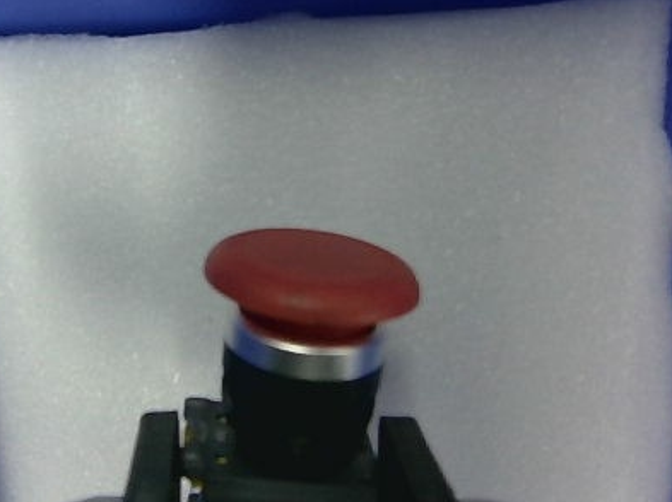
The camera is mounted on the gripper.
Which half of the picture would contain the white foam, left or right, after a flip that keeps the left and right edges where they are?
right
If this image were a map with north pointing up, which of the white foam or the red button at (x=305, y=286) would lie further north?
the white foam
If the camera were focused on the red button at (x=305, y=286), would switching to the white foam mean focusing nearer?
no
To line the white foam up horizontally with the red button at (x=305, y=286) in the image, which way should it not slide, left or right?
right
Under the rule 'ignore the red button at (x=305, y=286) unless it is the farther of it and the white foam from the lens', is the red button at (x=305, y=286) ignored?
yes
